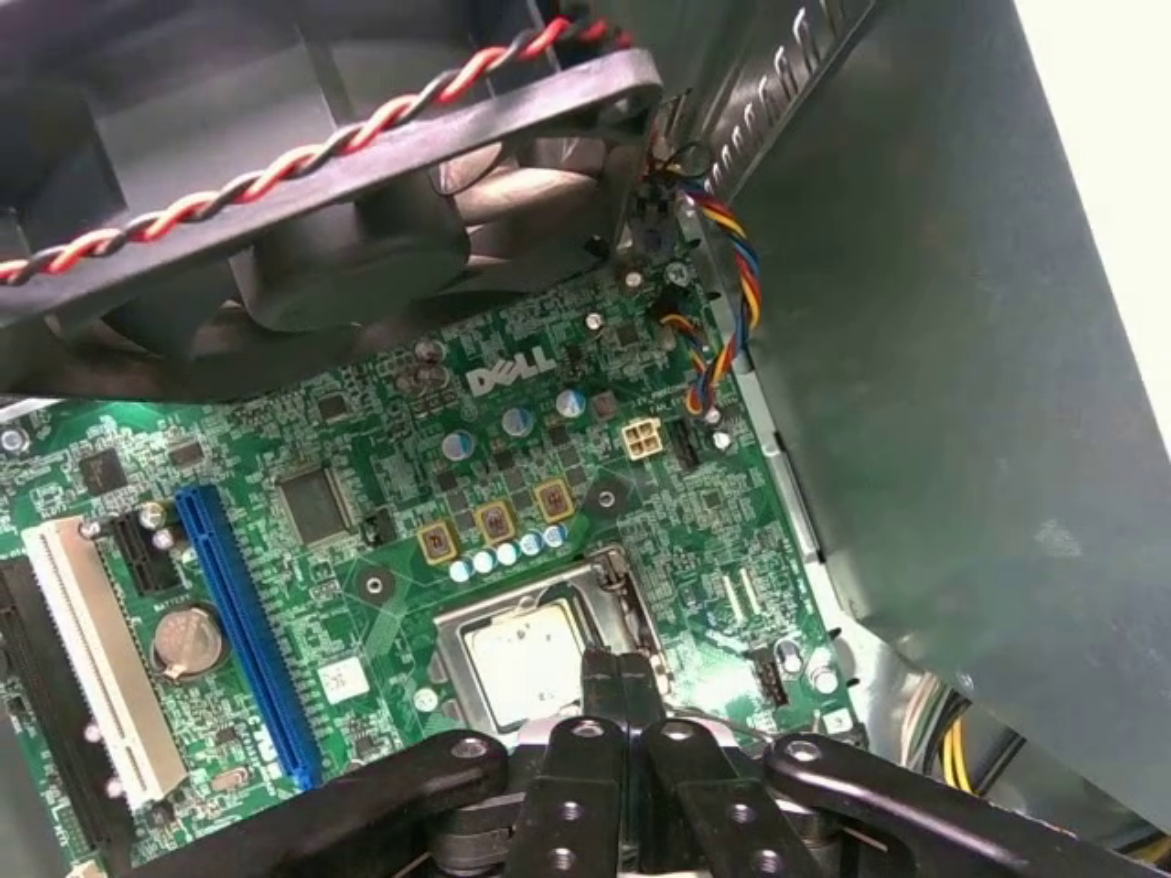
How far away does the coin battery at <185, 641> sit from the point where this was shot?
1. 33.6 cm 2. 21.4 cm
2.
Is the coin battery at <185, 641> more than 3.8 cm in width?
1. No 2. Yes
1.
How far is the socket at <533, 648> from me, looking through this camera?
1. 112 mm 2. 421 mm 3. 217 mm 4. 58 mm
3.
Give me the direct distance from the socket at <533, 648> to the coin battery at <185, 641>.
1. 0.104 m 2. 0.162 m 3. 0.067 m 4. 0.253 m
1.
